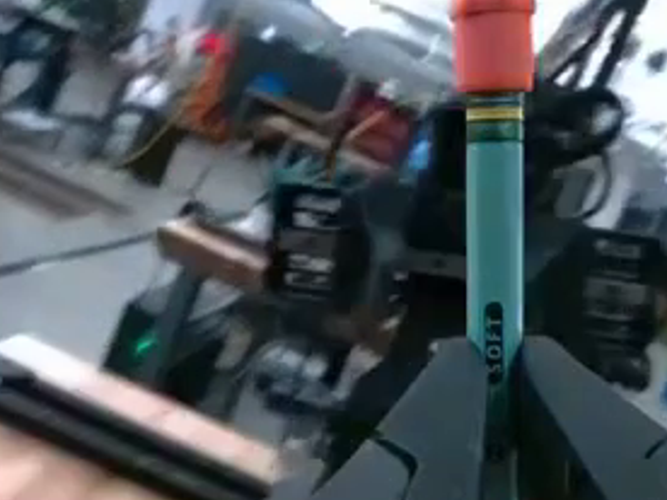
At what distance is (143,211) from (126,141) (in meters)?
0.59

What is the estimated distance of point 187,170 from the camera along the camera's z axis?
5776 mm

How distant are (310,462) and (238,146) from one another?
5.00 m

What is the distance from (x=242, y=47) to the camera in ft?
18.45

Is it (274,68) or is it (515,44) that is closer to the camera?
(515,44)

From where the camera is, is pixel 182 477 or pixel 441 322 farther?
pixel 182 477

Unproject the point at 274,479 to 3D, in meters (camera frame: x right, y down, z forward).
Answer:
(-0.057, 0.235, 0.816)

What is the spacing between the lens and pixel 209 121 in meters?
5.72

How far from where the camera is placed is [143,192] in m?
5.98

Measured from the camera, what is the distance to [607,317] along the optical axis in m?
0.36

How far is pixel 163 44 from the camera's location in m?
5.75

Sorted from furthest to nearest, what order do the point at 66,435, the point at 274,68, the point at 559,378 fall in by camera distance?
the point at 274,68 → the point at 66,435 → the point at 559,378

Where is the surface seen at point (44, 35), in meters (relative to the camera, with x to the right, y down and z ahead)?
(-2.044, -1.547, 5.895)

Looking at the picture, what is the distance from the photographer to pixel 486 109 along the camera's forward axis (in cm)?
9.8

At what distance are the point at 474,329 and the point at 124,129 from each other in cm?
601.9

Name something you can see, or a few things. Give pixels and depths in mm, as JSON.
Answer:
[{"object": "teal pencil", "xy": [491, 237], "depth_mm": 97}]

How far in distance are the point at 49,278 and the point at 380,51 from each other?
267.6 cm

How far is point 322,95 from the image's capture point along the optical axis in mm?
5516
